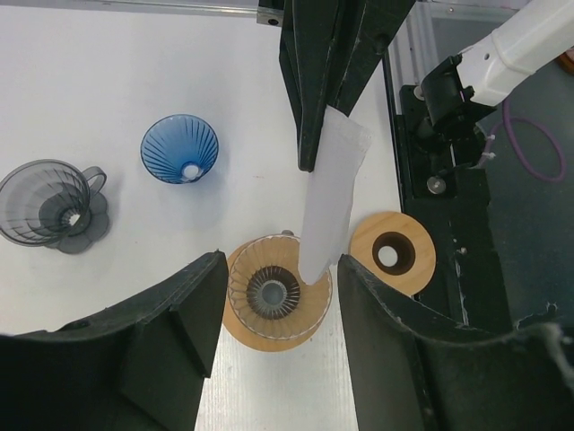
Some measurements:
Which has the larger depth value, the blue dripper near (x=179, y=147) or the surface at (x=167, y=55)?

surface at (x=167, y=55)

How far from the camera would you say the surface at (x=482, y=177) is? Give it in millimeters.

552

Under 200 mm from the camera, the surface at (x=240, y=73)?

no

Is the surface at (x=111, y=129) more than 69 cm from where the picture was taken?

no

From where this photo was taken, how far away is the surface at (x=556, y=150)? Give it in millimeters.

582

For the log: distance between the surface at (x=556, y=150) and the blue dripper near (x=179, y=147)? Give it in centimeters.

60.7

